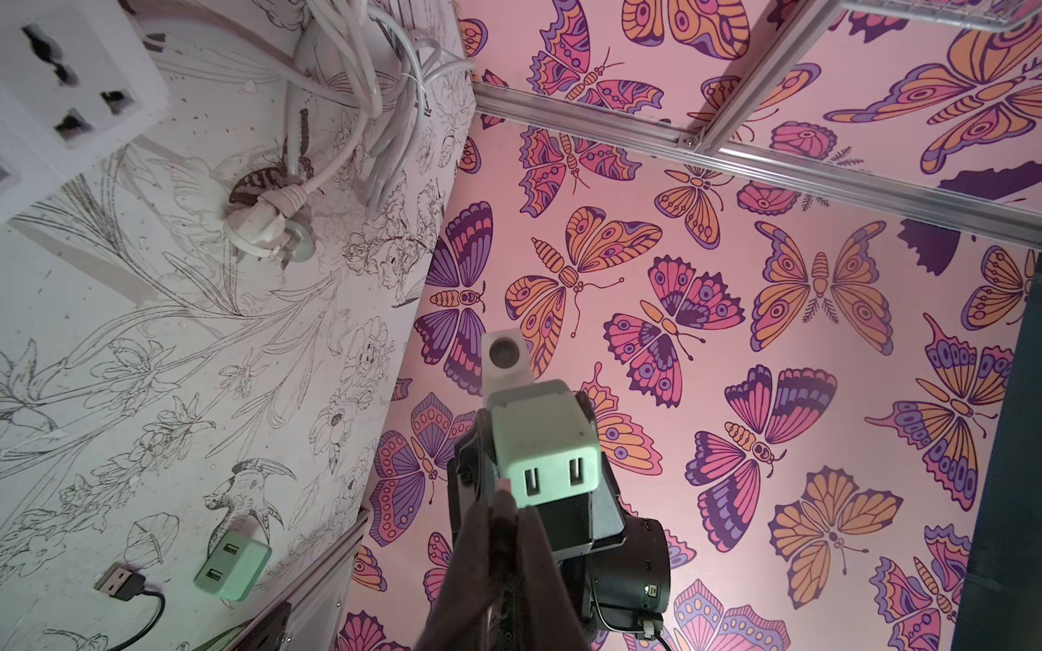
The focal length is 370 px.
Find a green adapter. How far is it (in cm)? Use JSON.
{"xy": [229, 573], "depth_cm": 29.5}
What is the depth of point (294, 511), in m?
0.414
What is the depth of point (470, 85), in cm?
59.7
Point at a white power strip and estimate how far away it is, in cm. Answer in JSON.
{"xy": [84, 93], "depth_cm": 13.5}
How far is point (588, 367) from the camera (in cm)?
63.8
